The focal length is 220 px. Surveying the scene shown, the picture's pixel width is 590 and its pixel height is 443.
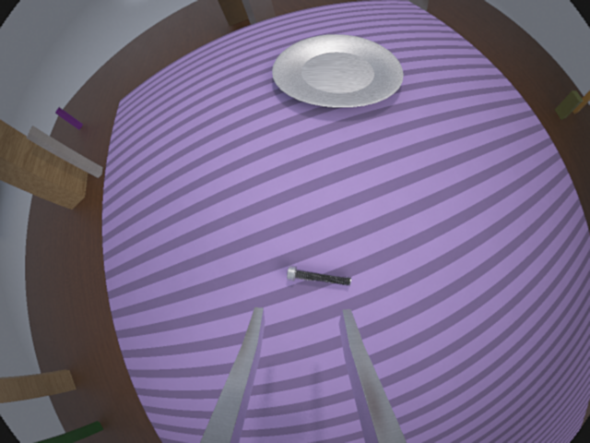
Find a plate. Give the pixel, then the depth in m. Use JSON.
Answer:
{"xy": [337, 71], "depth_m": 0.272}

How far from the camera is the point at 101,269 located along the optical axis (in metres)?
1.045

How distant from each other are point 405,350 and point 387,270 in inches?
3.48

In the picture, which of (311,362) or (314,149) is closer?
(311,362)

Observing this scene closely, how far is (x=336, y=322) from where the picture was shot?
0.653ft

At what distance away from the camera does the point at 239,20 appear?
4.822 ft

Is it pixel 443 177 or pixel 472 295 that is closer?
pixel 472 295

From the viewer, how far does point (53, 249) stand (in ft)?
4.126

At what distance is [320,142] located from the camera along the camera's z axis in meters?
0.250

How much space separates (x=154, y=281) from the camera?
0.243 metres

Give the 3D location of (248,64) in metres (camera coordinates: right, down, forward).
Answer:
(-0.083, -0.280, 0.316)

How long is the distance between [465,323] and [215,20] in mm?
3006

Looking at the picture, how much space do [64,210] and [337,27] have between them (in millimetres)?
2647

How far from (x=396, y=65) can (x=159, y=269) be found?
1.457 ft

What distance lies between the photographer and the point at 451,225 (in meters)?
0.200

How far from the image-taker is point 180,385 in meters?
0.203

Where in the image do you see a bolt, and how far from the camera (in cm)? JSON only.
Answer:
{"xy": [312, 276], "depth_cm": 20.4}

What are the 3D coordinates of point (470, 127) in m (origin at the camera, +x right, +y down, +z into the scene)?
(0.250, -0.133, 0.222)
